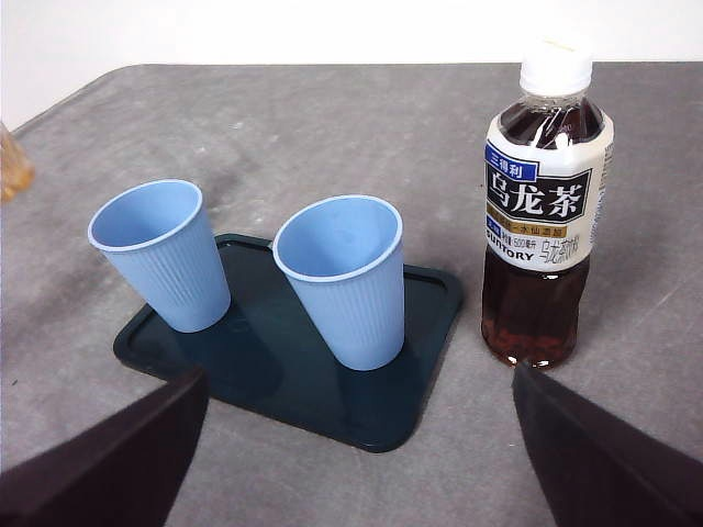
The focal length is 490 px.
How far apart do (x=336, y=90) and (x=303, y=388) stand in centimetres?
49.0

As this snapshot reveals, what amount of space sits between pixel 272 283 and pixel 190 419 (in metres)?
0.334

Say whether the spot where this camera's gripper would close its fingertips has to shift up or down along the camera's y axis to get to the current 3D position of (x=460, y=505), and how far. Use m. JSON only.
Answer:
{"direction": "down", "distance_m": 0.109}

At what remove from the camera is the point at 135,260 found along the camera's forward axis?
34.6cm

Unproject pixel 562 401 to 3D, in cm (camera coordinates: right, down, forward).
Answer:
(4.0, 2.8, 9.9)

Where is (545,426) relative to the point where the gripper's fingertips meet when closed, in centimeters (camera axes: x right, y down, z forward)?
(3.7, 0.5, -2.0)

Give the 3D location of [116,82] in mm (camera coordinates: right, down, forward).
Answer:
(-441, -325, 902)

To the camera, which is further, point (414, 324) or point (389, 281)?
point (414, 324)

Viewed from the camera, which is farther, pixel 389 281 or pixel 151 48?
pixel 151 48

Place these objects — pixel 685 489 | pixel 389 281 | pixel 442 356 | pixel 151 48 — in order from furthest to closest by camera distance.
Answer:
pixel 151 48 → pixel 442 356 → pixel 389 281 → pixel 685 489

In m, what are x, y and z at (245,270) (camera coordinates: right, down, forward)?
(-0.107, 0.008, 0.462)

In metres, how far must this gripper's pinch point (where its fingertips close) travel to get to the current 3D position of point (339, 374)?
0.240

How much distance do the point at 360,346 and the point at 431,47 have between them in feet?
1.720

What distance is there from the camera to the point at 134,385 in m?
0.389

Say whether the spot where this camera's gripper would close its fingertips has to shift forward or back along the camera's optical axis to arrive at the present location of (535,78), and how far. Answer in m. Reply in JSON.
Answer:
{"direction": "forward", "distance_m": 0.086}

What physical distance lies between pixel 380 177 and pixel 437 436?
0.302 meters

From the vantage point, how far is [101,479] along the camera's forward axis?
0.080 meters

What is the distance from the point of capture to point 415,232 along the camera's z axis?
46.1cm

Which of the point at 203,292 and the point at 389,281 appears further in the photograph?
the point at 203,292

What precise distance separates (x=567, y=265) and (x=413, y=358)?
0.134 meters

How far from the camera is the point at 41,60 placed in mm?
945

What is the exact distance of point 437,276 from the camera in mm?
407

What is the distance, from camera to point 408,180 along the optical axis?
523 mm

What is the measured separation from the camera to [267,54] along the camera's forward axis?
2.630 feet

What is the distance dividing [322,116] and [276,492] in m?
0.488

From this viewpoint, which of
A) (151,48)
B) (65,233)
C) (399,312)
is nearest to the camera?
(399,312)

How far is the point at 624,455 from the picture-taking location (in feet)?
0.262
